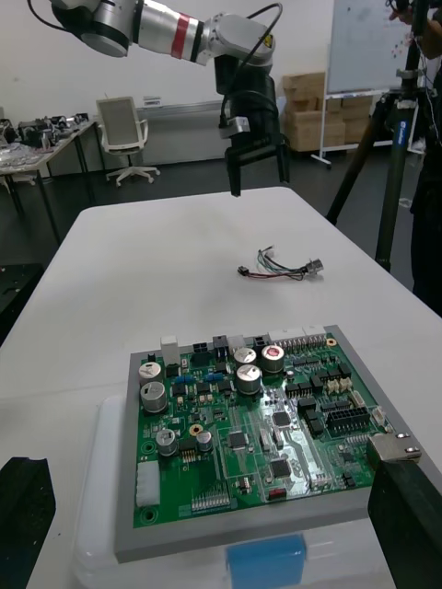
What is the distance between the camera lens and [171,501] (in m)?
0.21

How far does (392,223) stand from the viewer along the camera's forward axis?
1012mm

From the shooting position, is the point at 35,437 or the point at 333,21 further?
the point at 333,21

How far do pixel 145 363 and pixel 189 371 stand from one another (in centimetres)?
3.7

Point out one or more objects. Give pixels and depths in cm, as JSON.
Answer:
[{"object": "harness", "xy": [278, 269], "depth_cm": 75.4}, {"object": "board", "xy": [257, 433], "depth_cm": 24.5}]

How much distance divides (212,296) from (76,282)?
0.983 ft

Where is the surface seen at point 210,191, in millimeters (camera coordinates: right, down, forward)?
(-57, -1092, 3812)

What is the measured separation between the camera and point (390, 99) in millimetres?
1005

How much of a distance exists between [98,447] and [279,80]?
493.2cm

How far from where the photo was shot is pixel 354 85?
158.51 inches

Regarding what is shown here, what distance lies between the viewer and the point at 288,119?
459.8 cm

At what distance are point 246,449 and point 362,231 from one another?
2.81 metres

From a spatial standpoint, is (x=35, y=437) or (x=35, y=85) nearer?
(x=35, y=437)

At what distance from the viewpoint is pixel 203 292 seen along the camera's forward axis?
2.279ft

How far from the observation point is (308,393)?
10.68 inches

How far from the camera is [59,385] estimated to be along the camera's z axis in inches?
19.51

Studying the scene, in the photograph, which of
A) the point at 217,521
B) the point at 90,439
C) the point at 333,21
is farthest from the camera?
the point at 333,21

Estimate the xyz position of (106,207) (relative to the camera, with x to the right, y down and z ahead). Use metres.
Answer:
(-0.373, -0.300, 1.232)
